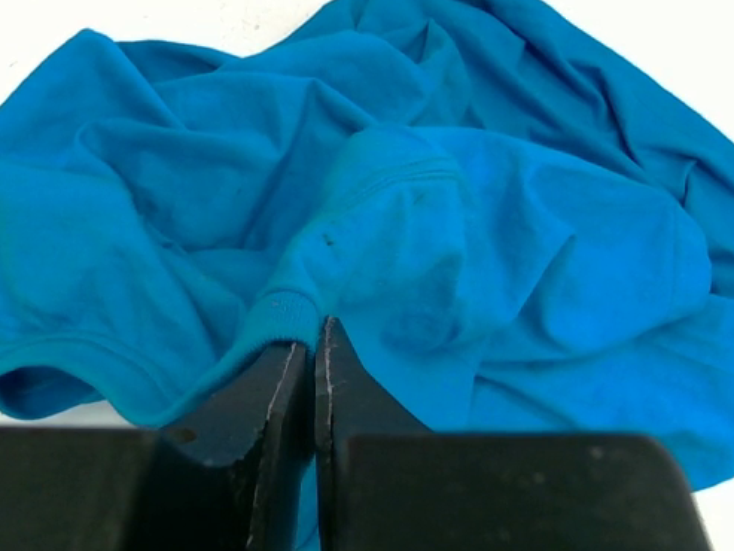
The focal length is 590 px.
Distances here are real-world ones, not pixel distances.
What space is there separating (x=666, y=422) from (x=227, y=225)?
0.226 metres

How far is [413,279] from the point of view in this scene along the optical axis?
20.8 centimetres

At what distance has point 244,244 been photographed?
286mm

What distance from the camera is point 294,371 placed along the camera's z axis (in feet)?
0.345

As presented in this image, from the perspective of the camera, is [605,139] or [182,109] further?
[605,139]

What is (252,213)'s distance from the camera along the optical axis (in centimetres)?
28.1

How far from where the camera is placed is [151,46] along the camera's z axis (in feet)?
0.977

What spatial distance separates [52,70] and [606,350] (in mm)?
295

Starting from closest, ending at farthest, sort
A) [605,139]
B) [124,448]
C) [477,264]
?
[124,448] → [477,264] → [605,139]

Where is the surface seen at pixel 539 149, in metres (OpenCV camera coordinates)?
(0.079, -0.058, 0.271)

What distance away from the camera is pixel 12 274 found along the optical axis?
233 millimetres

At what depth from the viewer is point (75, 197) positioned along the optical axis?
0.243 metres

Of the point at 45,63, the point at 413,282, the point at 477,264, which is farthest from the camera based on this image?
the point at 45,63

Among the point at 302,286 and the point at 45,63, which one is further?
the point at 45,63

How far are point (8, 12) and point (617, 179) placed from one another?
34.5 centimetres

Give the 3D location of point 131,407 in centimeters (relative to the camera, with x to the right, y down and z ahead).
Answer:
(-8.9, 5.0, 21.7)

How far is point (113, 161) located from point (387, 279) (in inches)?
6.36

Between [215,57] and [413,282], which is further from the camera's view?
[215,57]

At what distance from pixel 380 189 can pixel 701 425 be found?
0.196m

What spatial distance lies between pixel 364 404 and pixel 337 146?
214 mm

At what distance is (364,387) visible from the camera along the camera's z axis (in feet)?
0.318

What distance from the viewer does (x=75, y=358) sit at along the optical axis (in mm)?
221

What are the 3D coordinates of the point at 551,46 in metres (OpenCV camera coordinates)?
(0.103, -0.127, 0.326)
